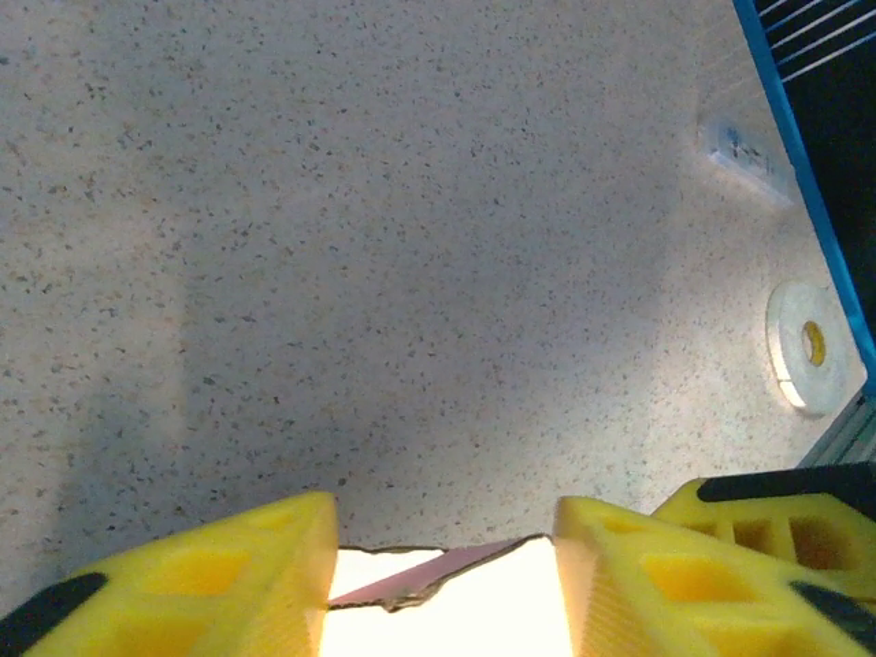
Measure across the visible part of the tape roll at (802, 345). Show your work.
True size ≈ 12.4 cm
Edges: (789, 283), (832, 412)
Size in pixels = √((832 − 789)² + (412 − 283)²) = 136 px
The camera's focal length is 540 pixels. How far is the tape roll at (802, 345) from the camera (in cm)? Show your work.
Depth = focal length × true size ÷ size in pixels = 540 × 12.4 ÷ 136 = 49.2 cm
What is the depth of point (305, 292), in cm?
24.9
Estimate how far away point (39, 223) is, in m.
0.199
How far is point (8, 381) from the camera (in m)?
0.187
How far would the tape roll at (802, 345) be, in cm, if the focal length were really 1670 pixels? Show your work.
Depth = focal length × true size ÷ size in pixels = 1670 × 12.4 ÷ 136 = 152.3 cm
